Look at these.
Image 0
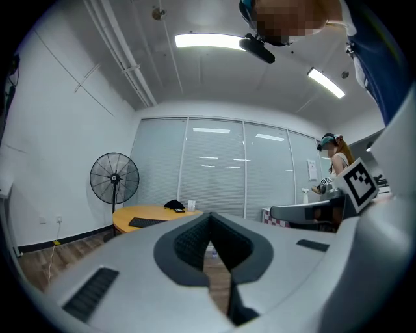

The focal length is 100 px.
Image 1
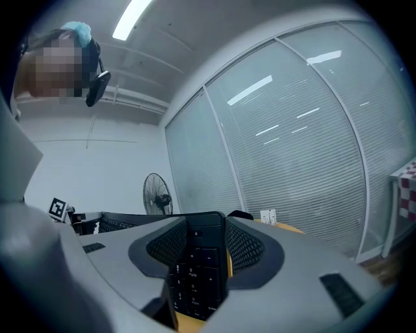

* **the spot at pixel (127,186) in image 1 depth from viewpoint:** 1.08 m.
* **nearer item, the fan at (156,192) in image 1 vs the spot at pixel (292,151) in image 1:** The spot at pixel (292,151) in image 1.
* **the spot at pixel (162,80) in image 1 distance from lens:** 1.36 m.
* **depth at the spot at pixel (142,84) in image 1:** 1.21 m.
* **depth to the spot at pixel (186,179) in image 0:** 1.05 m.
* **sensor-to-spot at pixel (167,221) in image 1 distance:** 0.09 m.
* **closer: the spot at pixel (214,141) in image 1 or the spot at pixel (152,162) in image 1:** The spot at pixel (214,141) in image 1.
